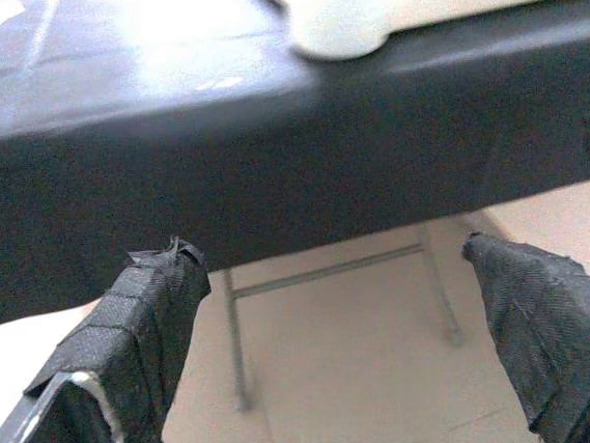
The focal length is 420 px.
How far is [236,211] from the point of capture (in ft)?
0.761

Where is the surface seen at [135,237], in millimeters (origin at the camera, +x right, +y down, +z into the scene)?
(-84, 8, 226)

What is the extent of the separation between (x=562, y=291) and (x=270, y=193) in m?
0.175

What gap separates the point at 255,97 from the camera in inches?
8.80

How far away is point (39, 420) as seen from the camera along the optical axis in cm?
5.4

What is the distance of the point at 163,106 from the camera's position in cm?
21.8

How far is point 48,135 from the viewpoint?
0.201 m

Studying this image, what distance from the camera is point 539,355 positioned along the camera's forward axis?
0.234ft

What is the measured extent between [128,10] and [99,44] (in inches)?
2.73

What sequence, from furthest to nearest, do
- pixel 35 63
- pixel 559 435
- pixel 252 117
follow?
pixel 35 63, pixel 252 117, pixel 559 435

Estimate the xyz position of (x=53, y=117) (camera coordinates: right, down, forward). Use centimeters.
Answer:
(-11.9, -5.1, 21.0)

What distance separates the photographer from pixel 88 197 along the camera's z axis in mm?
210

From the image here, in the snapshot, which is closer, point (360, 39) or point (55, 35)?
point (360, 39)

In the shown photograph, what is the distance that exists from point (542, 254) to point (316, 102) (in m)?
0.162

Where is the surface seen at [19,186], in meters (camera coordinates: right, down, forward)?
(-0.129, -0.017, 0.200)

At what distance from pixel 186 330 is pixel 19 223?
0.165 m

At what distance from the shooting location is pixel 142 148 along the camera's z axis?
206 mm

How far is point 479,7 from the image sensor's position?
255mm

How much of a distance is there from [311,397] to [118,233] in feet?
2.201

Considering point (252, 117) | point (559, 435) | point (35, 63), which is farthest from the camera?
point (35, 63)

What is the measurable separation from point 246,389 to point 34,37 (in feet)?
2.248

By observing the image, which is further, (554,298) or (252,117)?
(252,117)
